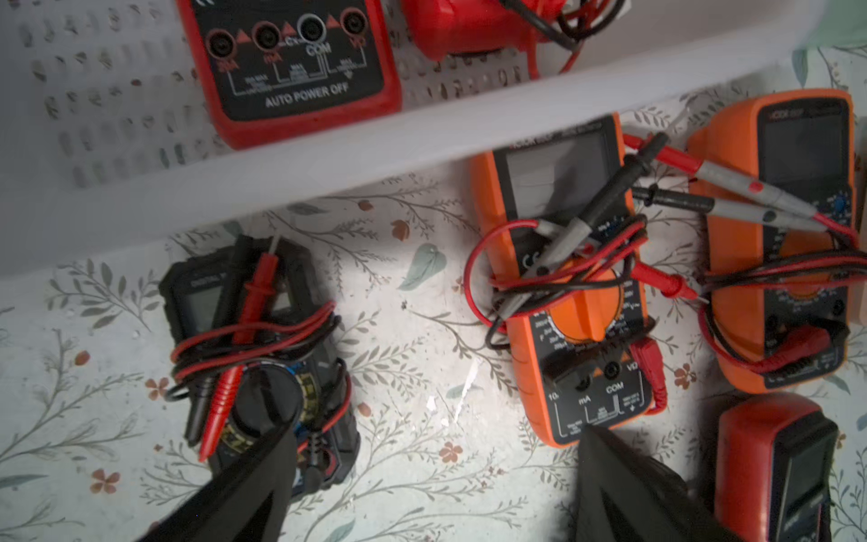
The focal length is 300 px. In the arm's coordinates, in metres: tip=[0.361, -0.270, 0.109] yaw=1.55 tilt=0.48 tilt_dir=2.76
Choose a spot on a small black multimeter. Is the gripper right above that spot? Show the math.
Small black multimeter: pixel (262, 347)
Spot straight below the gripper: (405, 354)
Gap right in the image ≈ -0.066 m
Gap up in the image ≈ 0.018 m
Image right, in the arm's axes = (cos(yaw), sin(yaw)) = (cos(1.55), sin(1.55)) = (0.021, 1.000)
Image up, in the arm's axes = (-sin(yaw), cos(yaw)) = (-1.000, 0.021)
Move = gap right · image right + gap up · image up = -0.066 · (0.021, 1.000) + 0.018 · (-1.000, 0.021) = (-0.019, -0.066) m
Goal = tip + move = (0.361, -0.270) + (-0.019, -0.066) = (0.342, -0.336) m
Distance to move = √((-0.019)² + (-0.066)²) = 0.069 m
Lined up (within 0.02 m)? 0.069 ≥ 0.02, so no
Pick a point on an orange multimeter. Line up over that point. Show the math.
Orange multimeter: pixel (567, 281)
Spot straight below the gripper: (405, 354)
Gap right in the image ≈ 0.073 m
Gap up in the image ≈ 0.045 m
Image right, in the arm's axes = (cos(yaw), sin(yaw)) = (cos(1.55), sin(1.55)) = (0.021, 1.000)
Image up, in the arm's axes = (-sin(yaw), cos(yaw)) = (-1.000, 0.021)
Move = gap right · image right + gap up · image up = 0.073 · (0.021, 1.000) + 0.045 · (-1.000, 0.021) = (-0.043, 0.074) m
Goal = tip + move = (0.361, -0.270) + (-0.043, 0.074) = (0.318, -0.196) m
Distance to move = √((-0.043)² + 0.074²) = 0.086 m
Lined up already (within 0.02 m)? 0.086 ≥ 0.02, so no
